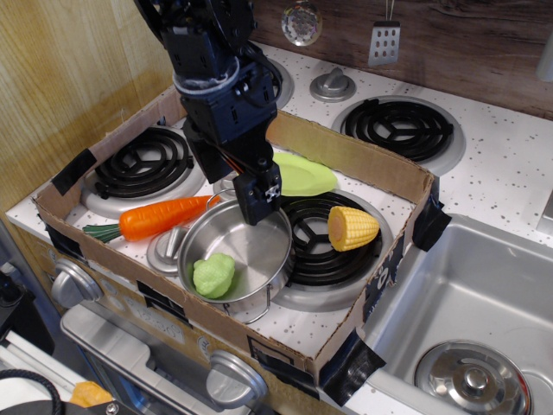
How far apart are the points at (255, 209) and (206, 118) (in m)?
0.068
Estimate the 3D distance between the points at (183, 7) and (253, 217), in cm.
13.8
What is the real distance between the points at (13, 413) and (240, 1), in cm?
24.6
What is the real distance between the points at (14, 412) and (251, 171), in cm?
18.3
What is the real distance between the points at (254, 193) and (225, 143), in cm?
3.6
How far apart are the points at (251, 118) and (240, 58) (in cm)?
3.8
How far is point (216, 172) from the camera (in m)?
0.397
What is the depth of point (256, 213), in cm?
34.8
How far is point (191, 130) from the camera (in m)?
0.364
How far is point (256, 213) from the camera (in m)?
0.349
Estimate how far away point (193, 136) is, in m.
0.365
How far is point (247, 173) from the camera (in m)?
0.329
